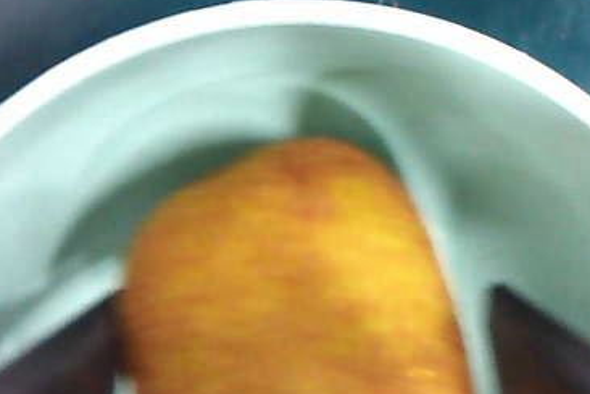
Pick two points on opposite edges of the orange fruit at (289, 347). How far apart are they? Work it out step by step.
Physical span ≈ 4.8 cm
Edges: (137, 386), (450, 307)
Apparent span = √((450 − 137)² + (386 − 307)²) = 323 px
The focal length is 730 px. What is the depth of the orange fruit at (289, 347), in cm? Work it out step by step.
Depth = focal length × physical span ÷ apparent span = 730 × 4.8 ÷ 323 = 10.8 cm
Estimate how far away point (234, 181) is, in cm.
11.5
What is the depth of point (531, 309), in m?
0.109
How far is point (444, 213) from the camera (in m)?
0.147
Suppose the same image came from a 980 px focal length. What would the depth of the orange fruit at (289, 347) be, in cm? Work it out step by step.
Depth = focal length × physical span ÷ apparent span = 980 × 4.8 ÷ 323 = 14.6 cm
